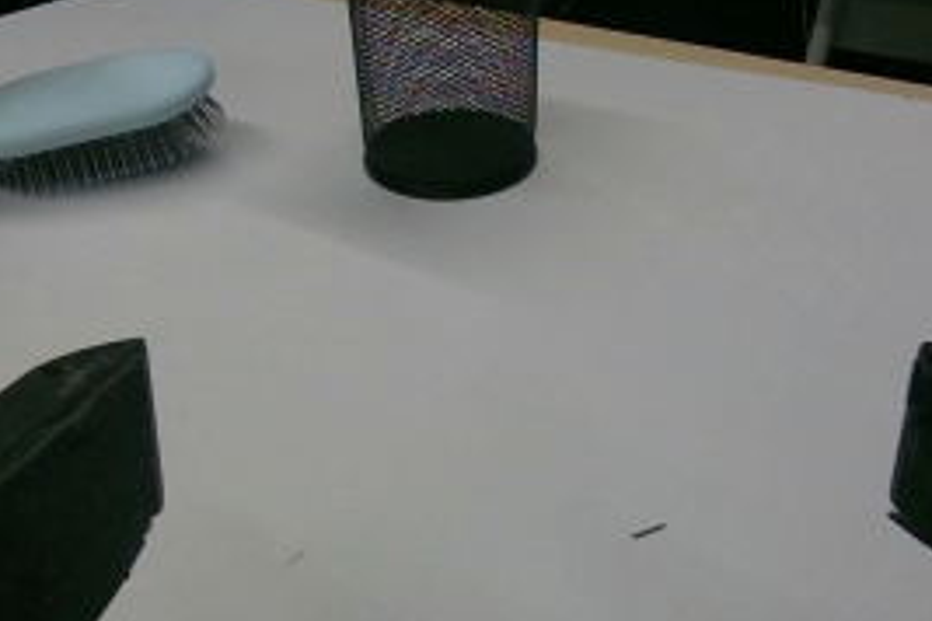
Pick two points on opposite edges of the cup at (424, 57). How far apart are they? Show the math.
Real span ≈ 7.5 cm
Opposite edges: (354, 57), (535, 57)
Span in the image = 535 - 354 = 181 px
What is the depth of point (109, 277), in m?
0.298
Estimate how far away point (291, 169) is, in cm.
36.5
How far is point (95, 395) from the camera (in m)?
0.072
